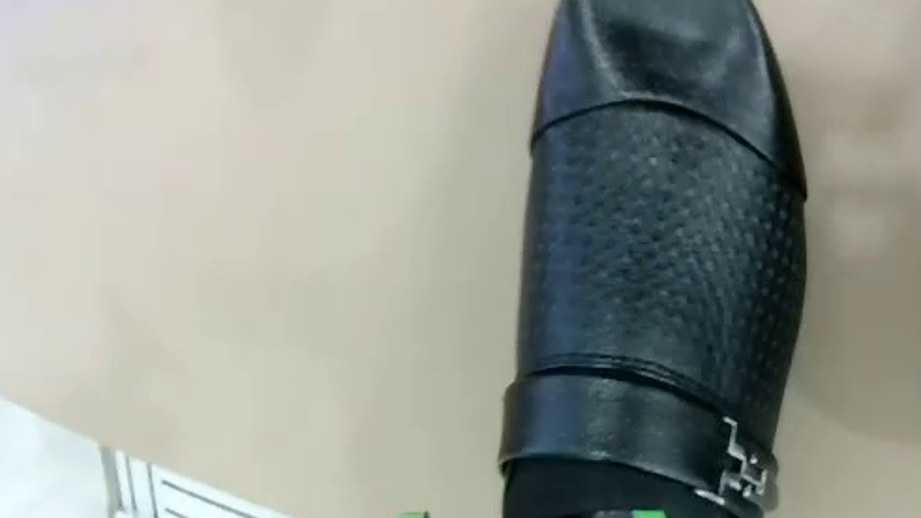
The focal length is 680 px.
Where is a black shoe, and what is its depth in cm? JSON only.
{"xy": [664, 220], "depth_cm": 17.4}
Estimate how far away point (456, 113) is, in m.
0.236
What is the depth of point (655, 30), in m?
0.179
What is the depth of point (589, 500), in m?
0.165
